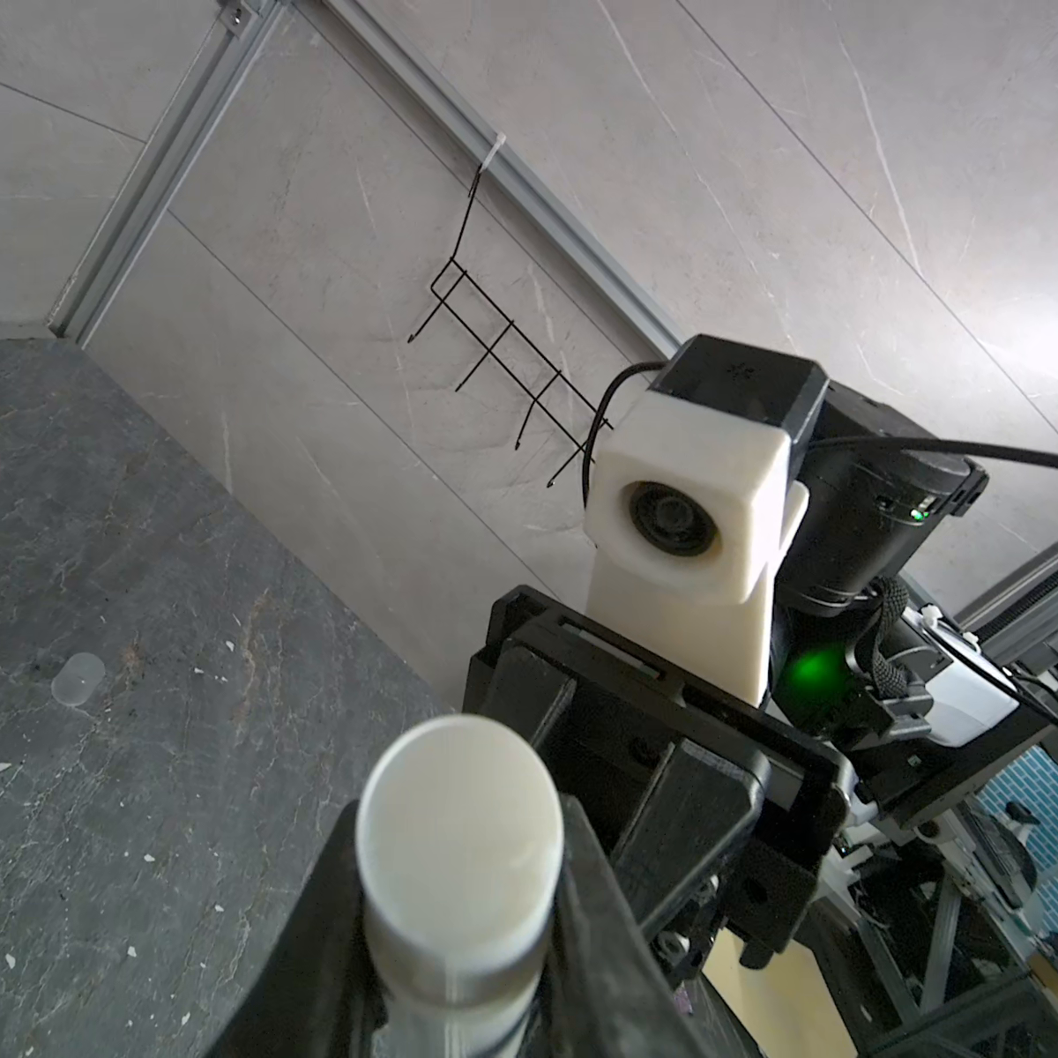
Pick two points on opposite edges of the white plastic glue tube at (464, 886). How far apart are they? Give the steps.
Actual size ≈ 2.0 cm
Edges: (362, 886), (555, 886)
Apparent size = 555 - 362 = 193 px
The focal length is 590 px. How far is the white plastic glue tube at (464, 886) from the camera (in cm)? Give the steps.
Depth = focal length · actual size / apparent size = 590 · 2.0 / 193 = 6.1 cm
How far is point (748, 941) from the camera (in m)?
0.159
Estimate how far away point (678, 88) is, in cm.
59.6
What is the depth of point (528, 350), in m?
0.684
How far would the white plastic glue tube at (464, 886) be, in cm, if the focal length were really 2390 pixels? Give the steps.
Depth = focal length · actual size / apparent size = 2390 · 2.0 / 193 = 24.8 cm
